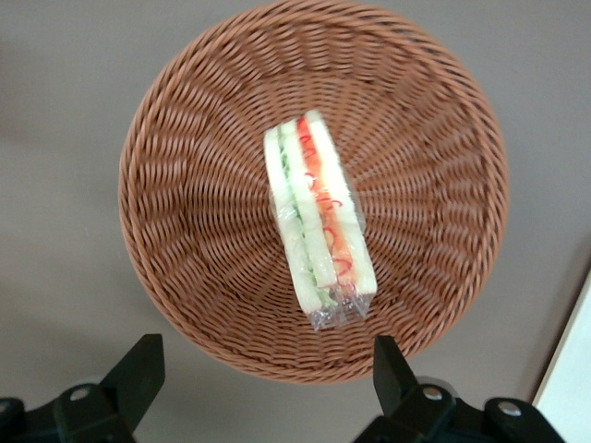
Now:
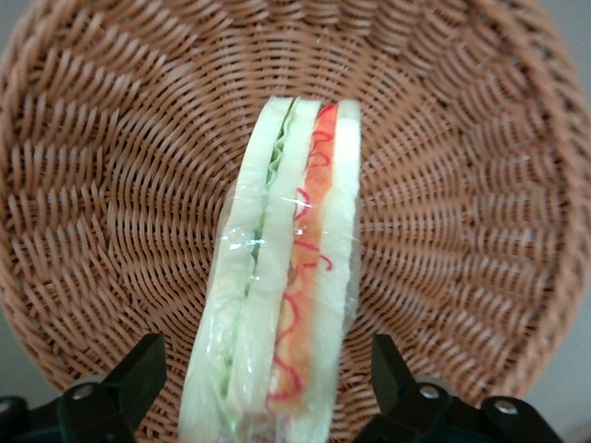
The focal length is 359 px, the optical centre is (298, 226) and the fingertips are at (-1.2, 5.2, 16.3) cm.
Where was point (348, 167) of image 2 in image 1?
[327, 149]
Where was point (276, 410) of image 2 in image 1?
[344, 280]
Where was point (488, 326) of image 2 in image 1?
[456, 248]
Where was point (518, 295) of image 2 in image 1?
[471, 224]
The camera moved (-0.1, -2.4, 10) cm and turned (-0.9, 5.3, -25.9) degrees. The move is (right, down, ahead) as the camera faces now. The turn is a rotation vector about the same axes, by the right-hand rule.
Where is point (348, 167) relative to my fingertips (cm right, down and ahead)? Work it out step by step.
Same point in image 1: (327, 149)
Lens distortion: small
Corrected for the turn = (327, 149) rotated by (0.9, -5.3, 25.9) degrees = (327, 157)
Shift in x = 327 − 348 = -21 px
Pixels from centre = 327 − 298 = 29 px
Depth = (focal length × move right − pixels from centre × move ahead) / shift = (359 × (-0.1) − 29 × 10) / (-21) = (-35.9 − 290) / (-21) = -325.9 / (-21) = 15.5 cm
Right of the camera = (x − centre x) × depth / focal length = (348 − 298) × 15.5 / 359 = 2.2 cm
Down from the camera = (y − centre y) × depth / focal length = (167 − 226) × 15.5 / 359 = -2.5 cm
Offset = (right, down, depth) − fingertips = (2.2, -2.5, 15.5) − (-1.2, 5.2, 16.3) = (3.4, -7.7, -0.8) cm
Between the fingers? no
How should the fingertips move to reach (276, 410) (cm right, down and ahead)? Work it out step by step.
Same point in image 1: (344, 280)
Lens distortion: small
Corrected for the turn = (344, 280) rotated by (0.9, -5.3, 25.9) degrees = (285, 281)
Shift in y = 281 − 410 = -129 px
Pixels from centre = 281 − 226 = 55 px
Depth = (focal length × move down − pixels from centre × move ahead) / shift = (359 × (-2.4) − 55 × 10) / (-129) = (-861.6 − 550) / (-129) = -1411.6 / (-129) = 10.9 cm
Right of the camera = (x − centre x) × depth / focal length = (276 − 298) × 10.9 / 359 = -0.7 cm
Down from the camera = (y − centre y) × depth / focal length = (410 − 226) × 10.9 / 359 = 5.6 cm
Offset = (right, down, depth) − fingertips = (-0.7, 5.6, 10.9) − (-1.2, 5.2, 16.3) = (0.5, 0.4, -5.4) cm
Between the fingers? no
